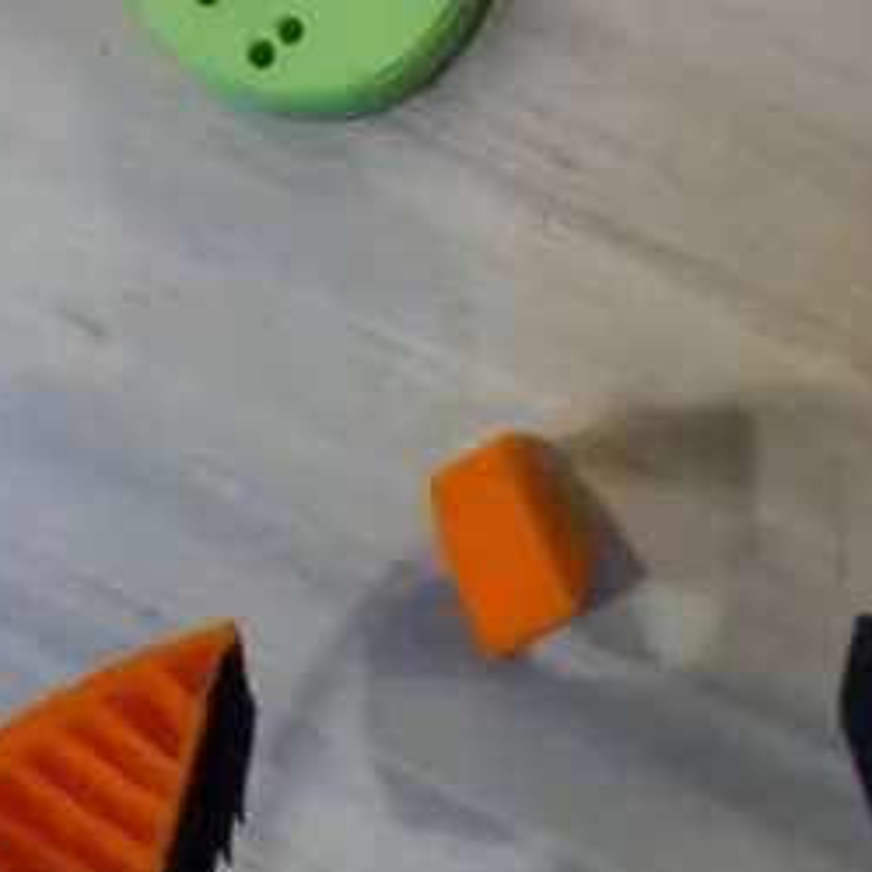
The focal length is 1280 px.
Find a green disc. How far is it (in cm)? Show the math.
Position in the image: (316, 57)
Edges: (176, 59), (453, 59)
Size in pixels = 453 − 176 = 277 px
Real size ≈ 6.5 cm
Distance from the camera = focal length × real size / size in pixels = 1280 × 6.5 / 277 = 30.0 cm
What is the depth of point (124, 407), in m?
0.333
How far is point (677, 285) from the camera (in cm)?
31.6
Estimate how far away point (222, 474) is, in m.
0.333
